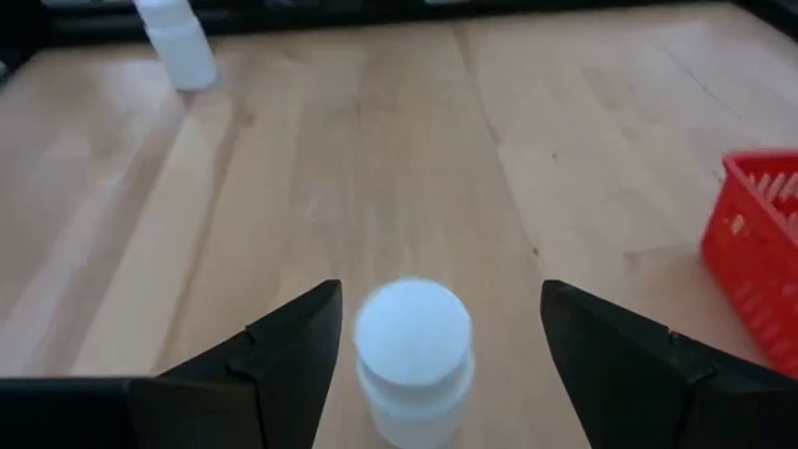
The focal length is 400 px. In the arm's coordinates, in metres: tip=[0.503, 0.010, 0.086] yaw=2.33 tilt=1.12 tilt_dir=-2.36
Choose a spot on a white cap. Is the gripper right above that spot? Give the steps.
White cap: at (414, 319)
Spot straight below the gripper: (438, 327)
Error right in the image ≈ -0.007 m
Error up in the image ≈ 0.003 m
Image right, in the arm's axes = (cos(yaw), sin(yaw)) = (cos(2.33), sin(2.33)) = (-0.688, 0.725)
Image up, in the arm's axes = (-sin(yaw), cos(yaw)) = (-0.725, -0.688)
Move = error right × image right + error up × image up = -0.007 × (-0.688, 0.725) + 0.003 × (-0.725, -0.688) = (0.003, -0.007) m
New position = tip + move = (0.503, 0.010) + (0.003, -0.007) = (0.506, 0.003) m
Distance to move = √(0.003² + (-0.007)²) = 0.008 m
Lined up (within 0.02 m)? 0.008 < 0.02, so yes
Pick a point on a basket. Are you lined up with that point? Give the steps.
Basket: at (749, 243)
Spot straight below the gripper: (438, 327)
Error right in the image ≈ 0.141 m
Error up in the image ≈ 0.055 m
Image right, in the arm's axes = (cos(yaw), sin(yaw)) = (cos(2.33), sin(2.33)) = (-0.688, 0.725)
Image up, in the arm's axes = (-sin(yaw), cos(yaw)) = (-0.725, -0.688)
Move = error right × image right + error up × image up = 0.141 × (-0.688, 0.725) + 0.055 × (-0.725, -0.688) = (-0.137, 0.064) m
New position = tip + move = (0.503, 0.010) + (-0.137, 0.064) = (0.366, 0.074) m
Distance to move = √((-0.137)² + 0.064²) = 0.151 m
Lined up (within 0.02 m)? 0.151 ≥ 0.02, so no
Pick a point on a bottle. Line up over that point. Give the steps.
Bottle: at (172, 26)
Spot straight below the gripper: (438, 327)
Error right in the image ≈ -0.188 m
Error up in the image ≈ 0.264 m
Image right, in the arm's axes = (cos(yaw), sin(yaw)) = (cos(2.33), sin(2.33)) = (-0.688, 0.725)
Image up, in the arm's axes = (-sin(yaw), cos(yaw)) = (-0.725, -0.688)
Move = error right × image right + error up × image up = -0.188 × (-0.688, 0.725) + 0.264 × (-0.725, -0.688) = (-0.062, -0.318) m
New position = tip + move = (0.503, 0.010) + (-0.062, -0.318) = (0.441, -0.308) m
Distance to move = √((-0.062)² + (-0.318)²) = 0.324 m
Lined up before moving (within 0.02 m)? 0.324 ≥ 0.02, so no
